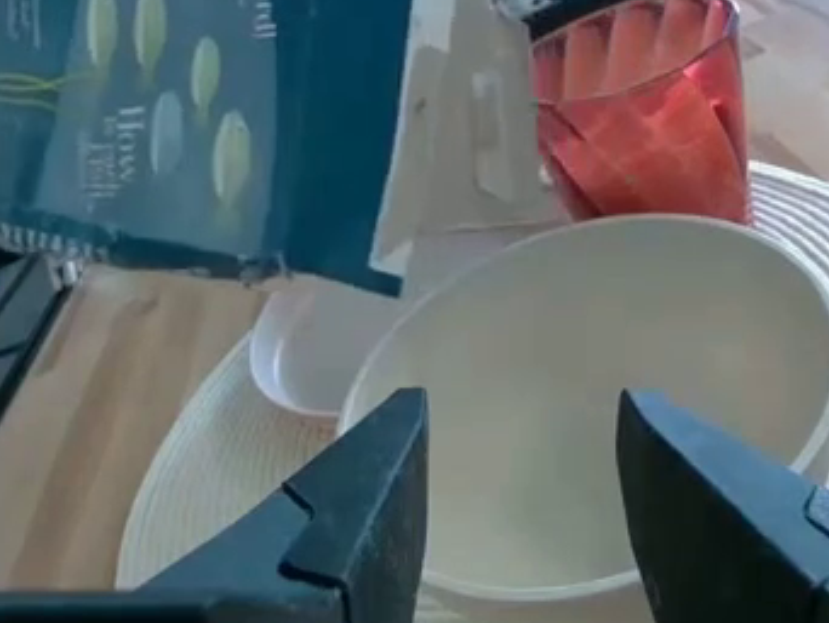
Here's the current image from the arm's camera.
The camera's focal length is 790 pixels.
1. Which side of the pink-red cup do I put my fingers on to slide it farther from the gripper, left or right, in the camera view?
left
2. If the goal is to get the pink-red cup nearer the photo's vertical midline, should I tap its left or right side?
right
